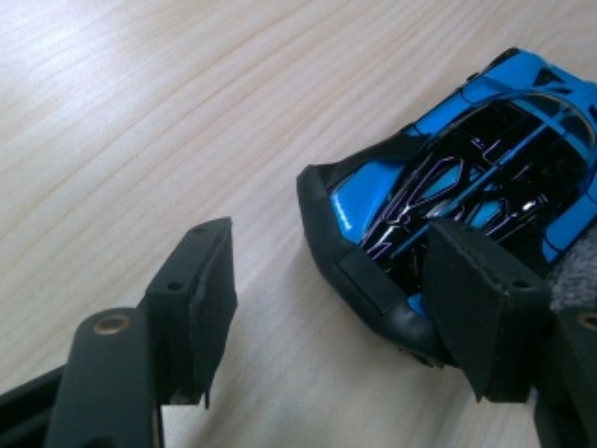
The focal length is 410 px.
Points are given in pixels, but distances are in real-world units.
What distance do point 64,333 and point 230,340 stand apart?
4.9 cm

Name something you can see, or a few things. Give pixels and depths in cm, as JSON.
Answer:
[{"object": "bright blue toy car", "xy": [491, 187], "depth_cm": 11.7}]

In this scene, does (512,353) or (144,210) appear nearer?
(512,353)

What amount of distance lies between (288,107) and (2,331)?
0.126 metres

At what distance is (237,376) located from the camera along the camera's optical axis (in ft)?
0.382

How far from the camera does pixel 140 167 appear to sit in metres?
0.148

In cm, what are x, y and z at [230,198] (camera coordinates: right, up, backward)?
(-2.4, 0.9, -14.5)

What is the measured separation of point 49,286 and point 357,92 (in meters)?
0.139

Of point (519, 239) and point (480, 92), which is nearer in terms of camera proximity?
point (519, 239)

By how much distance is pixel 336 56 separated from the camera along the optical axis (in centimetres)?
18.7

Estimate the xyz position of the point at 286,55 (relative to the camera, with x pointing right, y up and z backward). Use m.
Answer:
(-0.006, 0.077, -0.184)

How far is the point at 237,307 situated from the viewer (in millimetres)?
126

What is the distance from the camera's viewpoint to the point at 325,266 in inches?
3.77

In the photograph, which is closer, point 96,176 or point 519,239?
point 519,239

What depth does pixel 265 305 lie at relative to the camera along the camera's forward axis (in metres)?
0.127

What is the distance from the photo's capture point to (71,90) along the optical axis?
16.2 cm

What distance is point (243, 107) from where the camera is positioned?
0.546 ft

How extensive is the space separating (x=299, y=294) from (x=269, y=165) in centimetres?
5.2
